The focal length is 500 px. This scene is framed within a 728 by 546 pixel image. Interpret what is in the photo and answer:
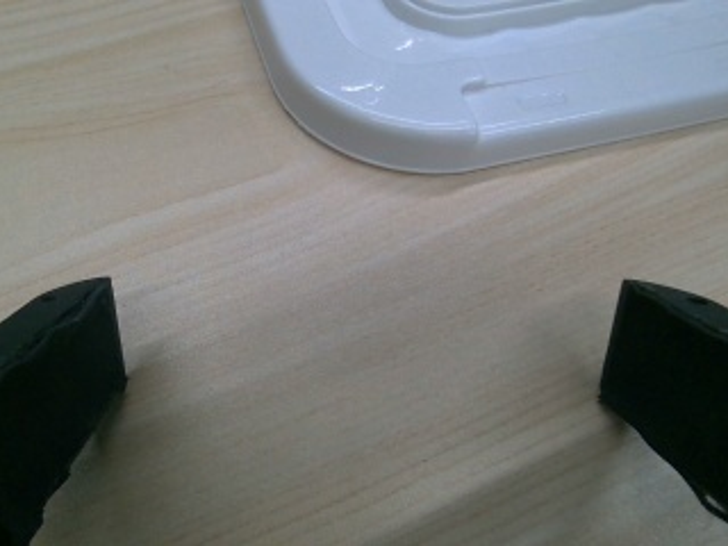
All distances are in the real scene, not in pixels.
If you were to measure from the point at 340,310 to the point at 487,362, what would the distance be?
3.2cm

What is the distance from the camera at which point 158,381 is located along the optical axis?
0.094 m

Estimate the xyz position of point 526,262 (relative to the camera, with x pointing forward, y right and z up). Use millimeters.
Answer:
(114, 36, 2)

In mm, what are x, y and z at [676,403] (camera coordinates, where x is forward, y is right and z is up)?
(75, 45, -19)

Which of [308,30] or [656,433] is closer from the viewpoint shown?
[656,433]

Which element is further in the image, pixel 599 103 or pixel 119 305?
pixel 599 103

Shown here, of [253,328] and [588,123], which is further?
[588,123]

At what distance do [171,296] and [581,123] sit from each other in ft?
0.338

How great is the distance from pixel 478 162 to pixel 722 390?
0.070m

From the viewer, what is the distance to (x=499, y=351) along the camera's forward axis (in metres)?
0.104

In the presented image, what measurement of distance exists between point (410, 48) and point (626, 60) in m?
0.055

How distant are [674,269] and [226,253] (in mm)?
100

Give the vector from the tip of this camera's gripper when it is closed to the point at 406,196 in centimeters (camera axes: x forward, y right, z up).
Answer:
(0.5, 1.1, 2.6)

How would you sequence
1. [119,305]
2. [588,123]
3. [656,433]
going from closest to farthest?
[656,433], [119,305], [588,123]

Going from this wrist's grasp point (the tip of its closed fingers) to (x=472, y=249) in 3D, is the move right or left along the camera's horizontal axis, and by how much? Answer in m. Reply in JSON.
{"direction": "right", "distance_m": 0.025}

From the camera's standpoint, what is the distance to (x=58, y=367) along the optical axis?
65 mm

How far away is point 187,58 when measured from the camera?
134mm

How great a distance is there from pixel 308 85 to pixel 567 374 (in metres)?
0.085

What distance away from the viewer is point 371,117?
0.113 metres

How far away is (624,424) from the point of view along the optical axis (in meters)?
0.099

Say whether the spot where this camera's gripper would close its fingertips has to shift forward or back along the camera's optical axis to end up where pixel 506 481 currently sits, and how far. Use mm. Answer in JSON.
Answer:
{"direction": "back", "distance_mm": 22}

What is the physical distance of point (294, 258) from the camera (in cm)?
10.9

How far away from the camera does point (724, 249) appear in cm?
12.0

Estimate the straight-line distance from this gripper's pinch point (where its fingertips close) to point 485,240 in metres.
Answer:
0.032

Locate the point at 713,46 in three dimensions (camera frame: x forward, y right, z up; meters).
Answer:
(0.137, 0.090, 0.059)

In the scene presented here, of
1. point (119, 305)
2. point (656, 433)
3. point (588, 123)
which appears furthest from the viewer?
point (588, 123)

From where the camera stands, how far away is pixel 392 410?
96 mm
